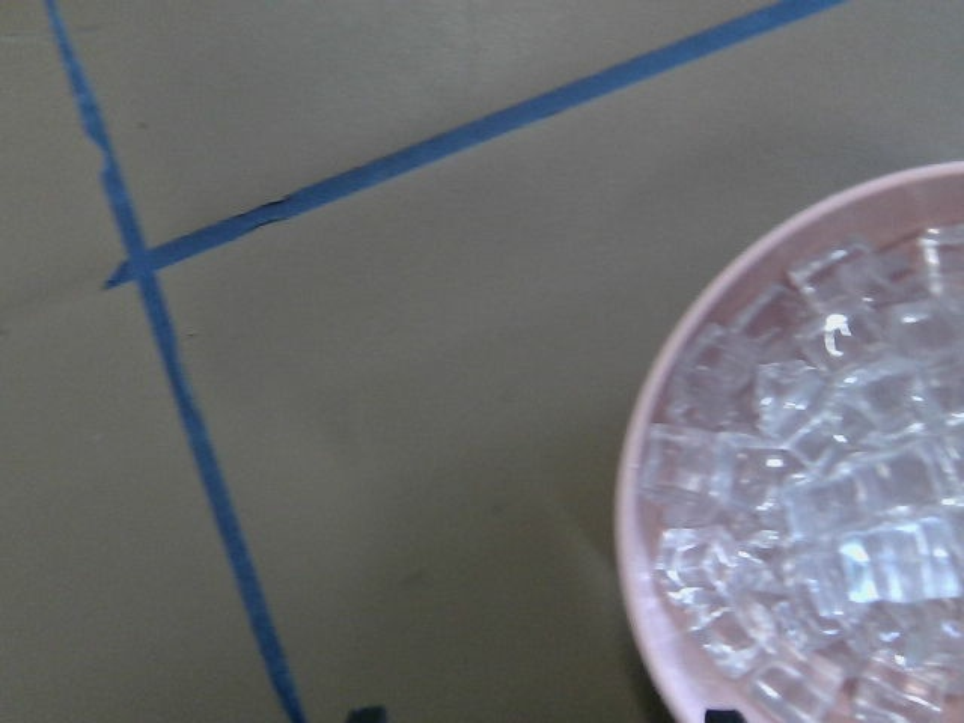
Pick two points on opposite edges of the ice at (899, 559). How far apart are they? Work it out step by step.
Real size ≈ 2.8 cm
Endpoints: (893, 522), (906, 601)
Apparent size = √((906 - 893)² + (601 - 522)²) = 80 px
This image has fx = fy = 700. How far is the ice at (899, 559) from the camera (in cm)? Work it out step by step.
Depth = focal length · real size / apparent size = 700 · 2.8 / 80 = 24.5 cm
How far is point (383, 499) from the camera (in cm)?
30.3
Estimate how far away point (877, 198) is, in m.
0.198
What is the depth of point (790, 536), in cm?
24.4
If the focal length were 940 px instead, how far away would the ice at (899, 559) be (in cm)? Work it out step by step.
Depth = focal length · real size / apparent size = 940 · 2.8 / 80 = 32.9 cm
